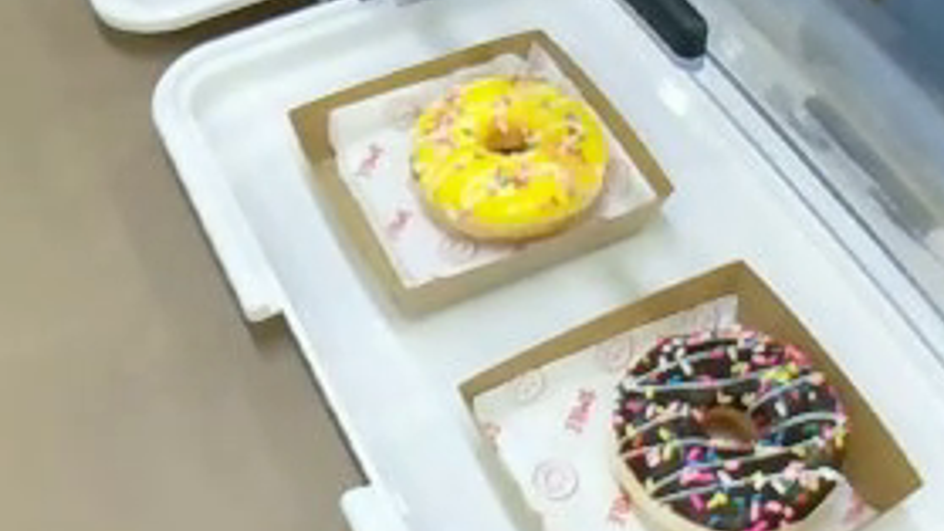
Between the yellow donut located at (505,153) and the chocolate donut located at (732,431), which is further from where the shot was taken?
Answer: The yellow donut.
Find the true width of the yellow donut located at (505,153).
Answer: 8.8 cm.
